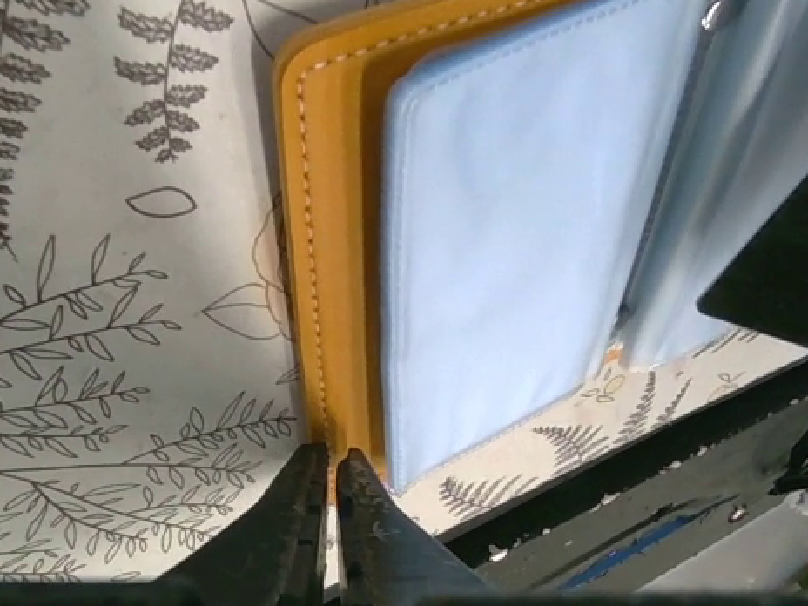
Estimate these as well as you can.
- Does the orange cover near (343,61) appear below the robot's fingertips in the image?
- No.
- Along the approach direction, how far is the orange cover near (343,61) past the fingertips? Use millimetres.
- About 6 millimetres along the axis.
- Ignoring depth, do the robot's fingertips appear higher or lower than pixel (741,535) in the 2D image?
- The robot's fingertips are higher in the 2D image.
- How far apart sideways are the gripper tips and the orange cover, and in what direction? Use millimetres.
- Roughly 3 millimetres to the right for the orange cover.
